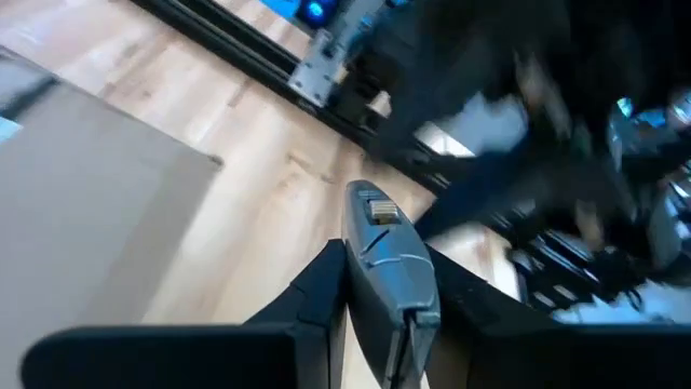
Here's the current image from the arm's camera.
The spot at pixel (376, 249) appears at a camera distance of 8.5 centimeters.
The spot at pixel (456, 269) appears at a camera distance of 8.3 centimeters.
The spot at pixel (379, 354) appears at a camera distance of 7.4 centimeters.
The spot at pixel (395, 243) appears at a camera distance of 8.7 centimeters.
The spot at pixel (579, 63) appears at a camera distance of 12.4 centimeters.
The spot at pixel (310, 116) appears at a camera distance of 48.3 centimeters.
